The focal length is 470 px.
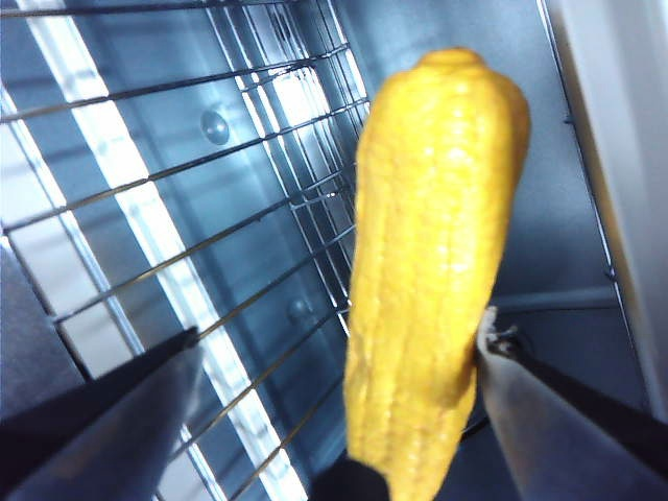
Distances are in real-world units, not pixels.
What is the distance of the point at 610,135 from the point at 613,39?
0.060ft

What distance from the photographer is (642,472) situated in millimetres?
67

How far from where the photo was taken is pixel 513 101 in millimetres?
102

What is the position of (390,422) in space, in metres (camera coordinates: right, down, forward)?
(0.013, 0.047, 0.127)

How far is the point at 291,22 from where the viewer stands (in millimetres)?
294

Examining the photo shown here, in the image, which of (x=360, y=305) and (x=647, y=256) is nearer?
(x=647, y=256)

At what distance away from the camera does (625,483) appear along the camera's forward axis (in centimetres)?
7.0

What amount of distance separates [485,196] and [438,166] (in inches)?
0.49

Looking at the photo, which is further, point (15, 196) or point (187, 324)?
point (187, 324)

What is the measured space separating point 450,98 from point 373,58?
233 mm

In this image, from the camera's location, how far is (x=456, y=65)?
0.104 m

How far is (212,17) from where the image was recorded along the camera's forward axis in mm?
256

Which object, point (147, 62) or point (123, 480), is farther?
point (147, 62)

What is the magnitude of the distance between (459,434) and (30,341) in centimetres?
15.0

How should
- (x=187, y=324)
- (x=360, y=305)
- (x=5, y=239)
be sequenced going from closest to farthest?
(x=360, y=305), (x=5, y=239), (x=187, y=324)

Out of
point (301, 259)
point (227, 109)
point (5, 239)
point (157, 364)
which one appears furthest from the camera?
point (301, 259)

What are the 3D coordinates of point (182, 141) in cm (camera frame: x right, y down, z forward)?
(-7.9, -5.3, 23.2)

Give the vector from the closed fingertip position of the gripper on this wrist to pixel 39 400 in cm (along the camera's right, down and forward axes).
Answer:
(-10.8, 2.8, 3.5)

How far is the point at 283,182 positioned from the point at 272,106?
1.79 inches

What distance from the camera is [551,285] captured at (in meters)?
0.317

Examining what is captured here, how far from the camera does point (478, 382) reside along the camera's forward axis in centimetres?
12.1

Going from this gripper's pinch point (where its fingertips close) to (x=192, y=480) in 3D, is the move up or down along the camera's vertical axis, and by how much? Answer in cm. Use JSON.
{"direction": "down", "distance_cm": 7.6}

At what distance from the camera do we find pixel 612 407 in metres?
0.089

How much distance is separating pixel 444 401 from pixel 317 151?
212mm

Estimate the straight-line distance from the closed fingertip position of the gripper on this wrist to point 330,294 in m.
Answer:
0.165

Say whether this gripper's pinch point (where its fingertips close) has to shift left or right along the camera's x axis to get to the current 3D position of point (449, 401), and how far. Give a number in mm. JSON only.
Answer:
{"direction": "right", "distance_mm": 28}

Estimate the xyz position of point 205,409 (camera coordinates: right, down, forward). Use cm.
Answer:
(-6.3, 7.4, 21.7)
